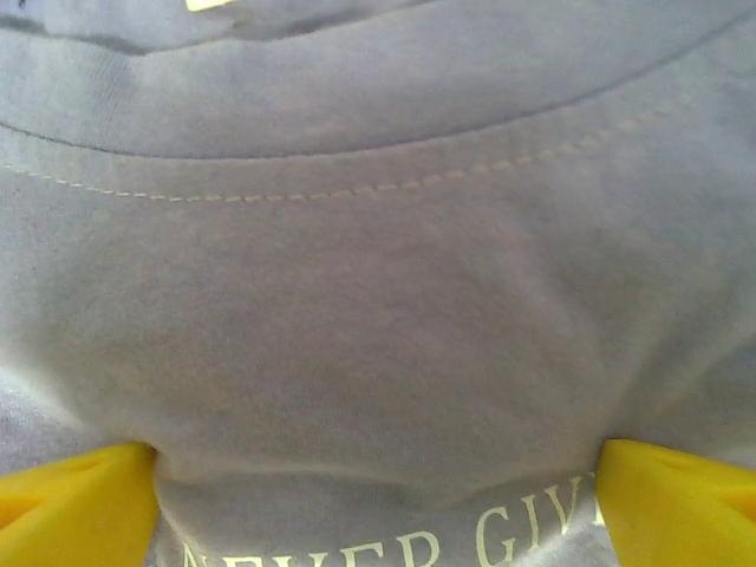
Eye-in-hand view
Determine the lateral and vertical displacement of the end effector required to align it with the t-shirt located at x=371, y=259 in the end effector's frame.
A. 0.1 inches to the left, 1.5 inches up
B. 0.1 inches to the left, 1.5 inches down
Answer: A.
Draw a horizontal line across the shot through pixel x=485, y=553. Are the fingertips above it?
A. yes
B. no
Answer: A.
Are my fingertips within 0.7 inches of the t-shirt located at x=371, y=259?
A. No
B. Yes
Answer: A.
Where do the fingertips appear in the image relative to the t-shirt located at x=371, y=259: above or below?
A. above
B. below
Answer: B.
